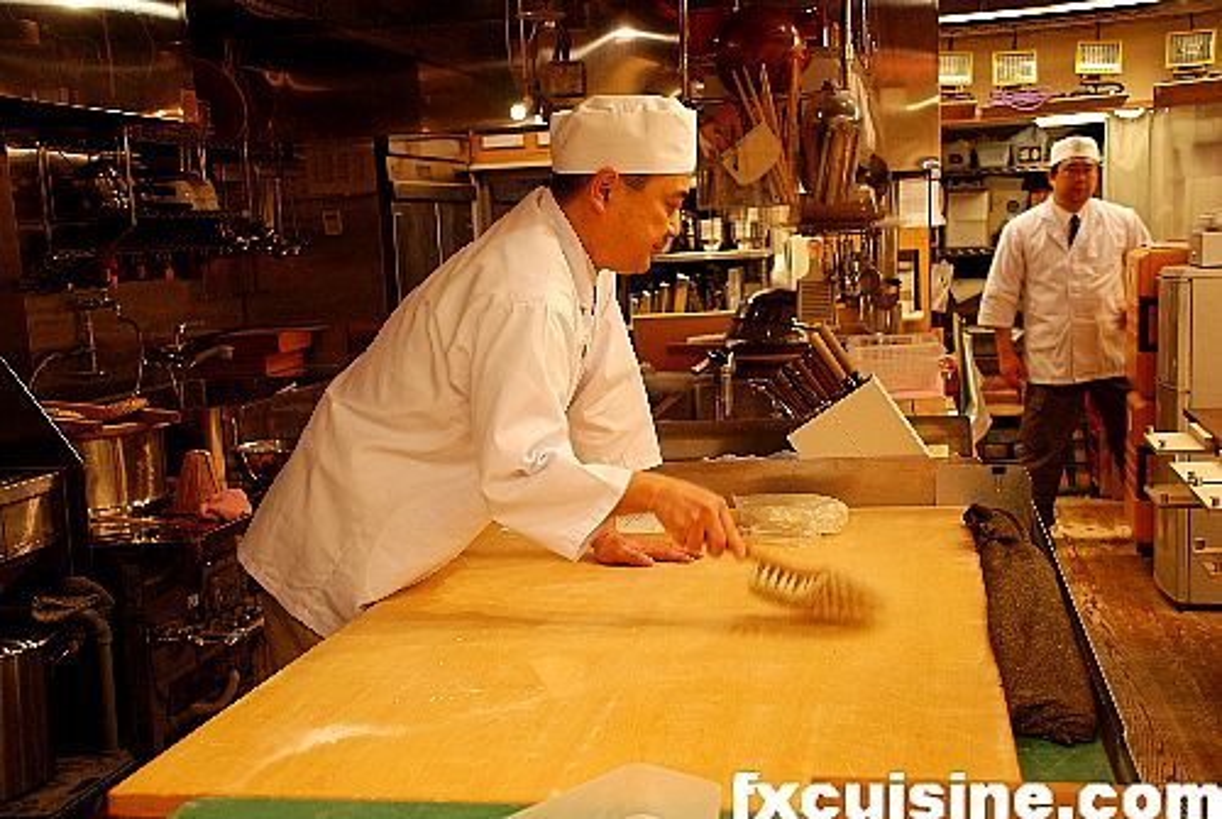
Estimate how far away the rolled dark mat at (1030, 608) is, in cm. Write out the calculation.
Edges: (999, 507), (1063, 744)
True size ~ 31.0 cm
Apparent size = sqrt((1063 - 999)**2 + (744 - 507)**2) = 245 px
Focal length ~ 1360 px
Depth = focal length * true size / apparent size = 1360 * 31.0 / 245 = 172.1 cm
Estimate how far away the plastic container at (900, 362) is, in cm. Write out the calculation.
Edges: (846, 350), (945, 350)
True size ~ 29.8 cm
Apparent size = 945 - 846 = 99 px
Depth = focal length * true size / apparent size = 1360 * 29.8 / 99 = 409.4 cm
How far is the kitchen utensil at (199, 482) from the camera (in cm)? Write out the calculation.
Edges: (196, 449), (196, 514)
True size ~ 18.1 cm
Apparent size = 514 - 449 = 65 px
Depth = focal length * true size / apparent size = 1360 * 18.1 / 65 = 378.7 cm
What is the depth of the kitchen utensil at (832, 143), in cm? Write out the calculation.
Edges: (831, 81), (831, 206)
True size ~ 28.0 cm
Apparent size = 206 - 81 = 125 px
Depth = focal length * true size / apparent size = 1360 * 28.0 / 125 = 304.6 cm
